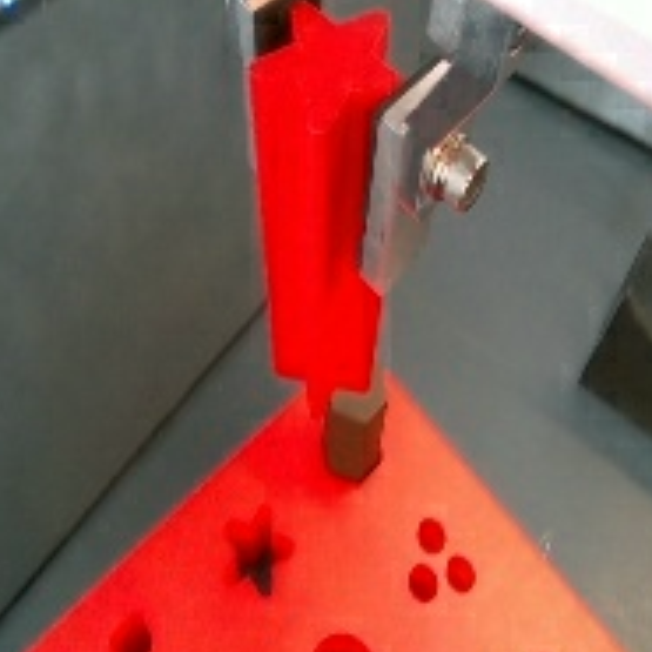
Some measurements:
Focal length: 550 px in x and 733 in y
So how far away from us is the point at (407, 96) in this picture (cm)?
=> ~11.2 centimetres
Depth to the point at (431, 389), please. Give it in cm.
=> ~40.4 centimetres
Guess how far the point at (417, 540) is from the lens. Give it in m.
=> ~0.301 metres
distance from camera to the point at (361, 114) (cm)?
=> ~12.3 centimetres
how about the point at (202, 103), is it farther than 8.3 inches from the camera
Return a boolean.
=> true
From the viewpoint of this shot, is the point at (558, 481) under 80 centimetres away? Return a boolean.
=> true
